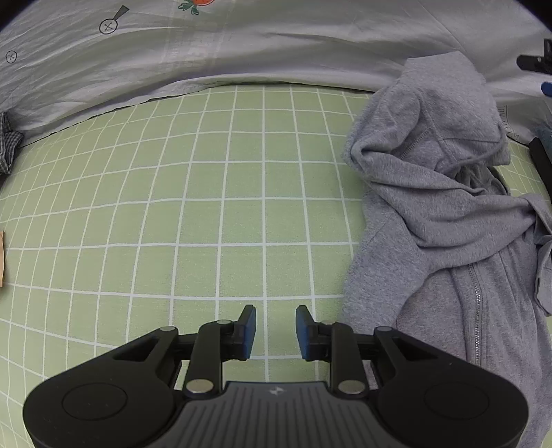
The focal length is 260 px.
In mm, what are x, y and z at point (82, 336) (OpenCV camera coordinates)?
(-174, 78, 176)

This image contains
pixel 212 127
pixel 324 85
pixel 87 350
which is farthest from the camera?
pixel 324 85

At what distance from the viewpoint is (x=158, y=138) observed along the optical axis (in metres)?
0.266

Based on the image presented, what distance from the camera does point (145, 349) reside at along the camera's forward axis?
79mm

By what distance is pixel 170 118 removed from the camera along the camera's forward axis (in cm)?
28.2

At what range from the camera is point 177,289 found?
19.9 centimetres

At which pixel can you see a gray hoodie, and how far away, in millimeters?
[445, 214], 213 millimeters

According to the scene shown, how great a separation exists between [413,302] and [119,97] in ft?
1.526

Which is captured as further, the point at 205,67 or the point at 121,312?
the point at 205,67

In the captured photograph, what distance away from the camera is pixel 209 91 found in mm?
305

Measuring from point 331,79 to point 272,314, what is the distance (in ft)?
1.091

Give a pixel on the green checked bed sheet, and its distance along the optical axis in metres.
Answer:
(207, 206), 0.230 metres

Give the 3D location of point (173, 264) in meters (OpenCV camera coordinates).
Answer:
(-0.086, 0.012, 0.207)

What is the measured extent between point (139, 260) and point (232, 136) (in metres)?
0.166

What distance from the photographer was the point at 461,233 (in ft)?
0.684

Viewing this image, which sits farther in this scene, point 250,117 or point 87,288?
point 250,117

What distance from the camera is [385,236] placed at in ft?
0.671

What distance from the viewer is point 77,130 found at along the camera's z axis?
28.2 cm

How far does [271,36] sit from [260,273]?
31.1 centimetres
